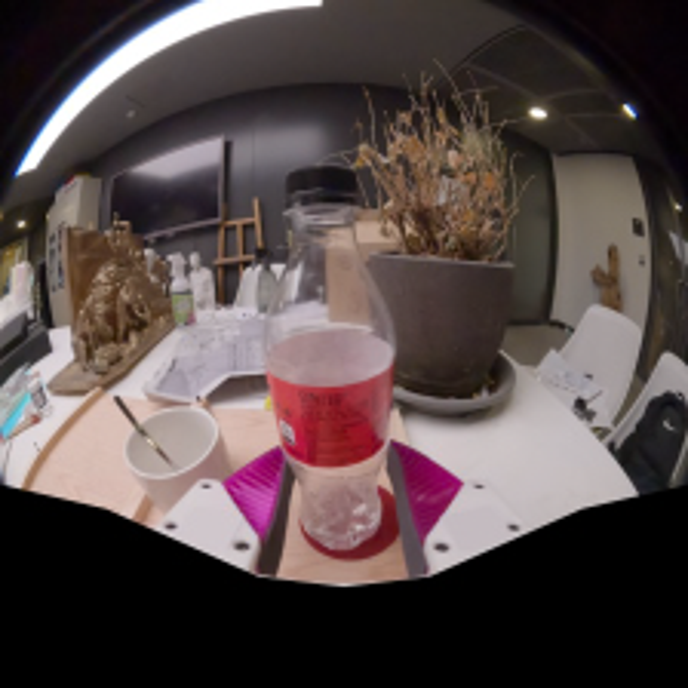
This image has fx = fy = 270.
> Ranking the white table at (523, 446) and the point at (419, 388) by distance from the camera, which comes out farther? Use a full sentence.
Of the white table at (523, 446) and the point at (419, 388), the one farther from the camera is the point at (419, 388).
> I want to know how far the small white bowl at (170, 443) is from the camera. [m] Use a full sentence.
The camera is separated from the small white bowl at (170, 443) by 0.199 meters.
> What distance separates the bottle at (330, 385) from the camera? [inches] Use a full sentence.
The depth of the bottle at (330, 385) is 3.7 inches.
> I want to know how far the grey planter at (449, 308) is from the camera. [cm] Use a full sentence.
The estimated depth of the grey planter at (449, 308) from the camera is 29.6 centimeters.
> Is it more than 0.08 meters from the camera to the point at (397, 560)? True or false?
True.
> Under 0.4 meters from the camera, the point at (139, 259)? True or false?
False.
